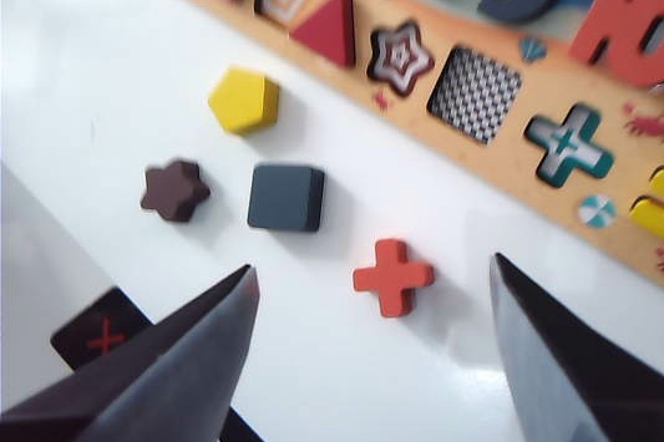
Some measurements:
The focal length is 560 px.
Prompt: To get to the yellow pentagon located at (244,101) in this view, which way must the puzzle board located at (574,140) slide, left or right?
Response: Left.

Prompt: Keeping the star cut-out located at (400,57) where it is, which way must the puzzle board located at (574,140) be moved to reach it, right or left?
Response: Left.

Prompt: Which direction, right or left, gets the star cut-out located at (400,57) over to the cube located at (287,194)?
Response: Left.

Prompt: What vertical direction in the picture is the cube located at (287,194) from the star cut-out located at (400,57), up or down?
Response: Down.

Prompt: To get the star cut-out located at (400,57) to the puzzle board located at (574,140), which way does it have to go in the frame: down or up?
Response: Down.

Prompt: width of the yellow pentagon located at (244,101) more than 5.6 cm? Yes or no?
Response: No.

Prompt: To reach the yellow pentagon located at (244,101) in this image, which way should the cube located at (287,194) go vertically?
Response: Up.

